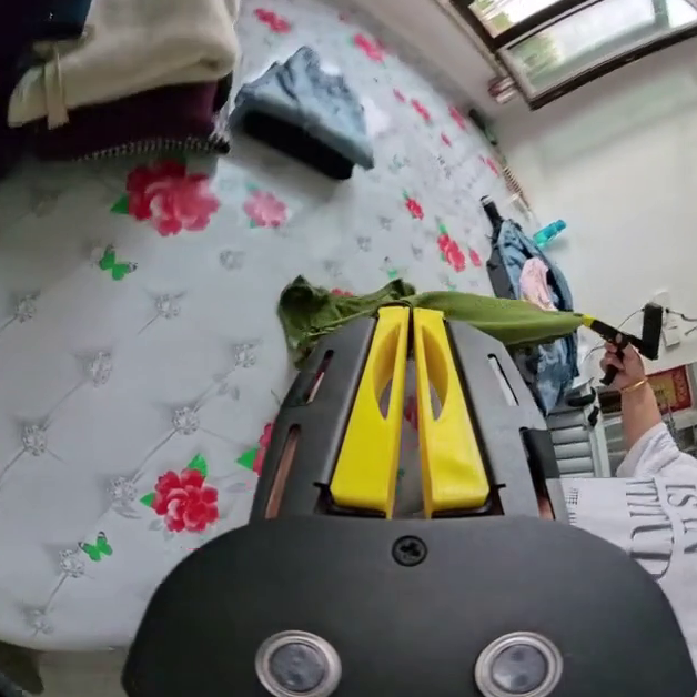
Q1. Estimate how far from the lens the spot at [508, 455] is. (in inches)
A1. Roughly 2.6 in.

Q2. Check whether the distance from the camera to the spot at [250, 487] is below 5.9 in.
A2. no

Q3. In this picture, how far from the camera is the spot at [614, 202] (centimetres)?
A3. 123.7 cm, roughly.

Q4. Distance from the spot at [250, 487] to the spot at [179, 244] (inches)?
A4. About 12.8 in.

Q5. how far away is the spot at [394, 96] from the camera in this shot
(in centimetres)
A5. It's about 94.5 cm away.

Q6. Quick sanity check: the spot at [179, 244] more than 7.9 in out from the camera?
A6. yes

